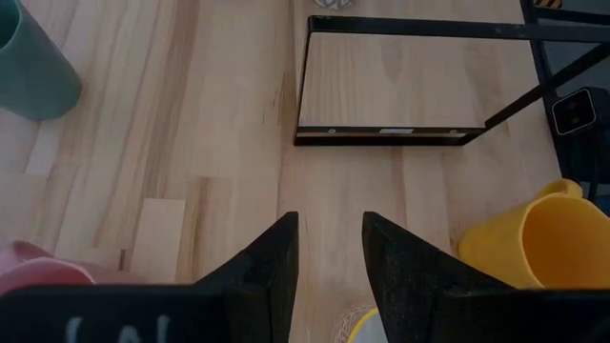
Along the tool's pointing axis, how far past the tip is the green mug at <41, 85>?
Approx. 200 millimeters.
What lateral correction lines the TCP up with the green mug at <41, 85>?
260 millimeters left, roughly.
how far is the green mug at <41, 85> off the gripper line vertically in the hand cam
Around 36 millimeters up, I think.
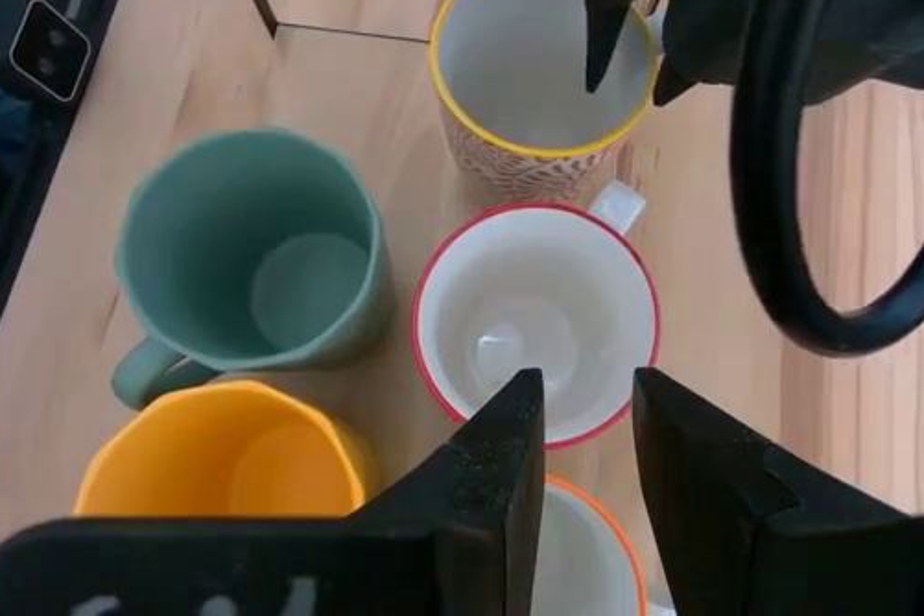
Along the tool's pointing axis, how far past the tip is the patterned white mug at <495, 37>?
Approx. 182 millimeters.
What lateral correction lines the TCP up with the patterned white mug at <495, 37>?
29 millimeters left, roughly.
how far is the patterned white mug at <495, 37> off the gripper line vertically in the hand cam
Around 66 millimeters up, I think.
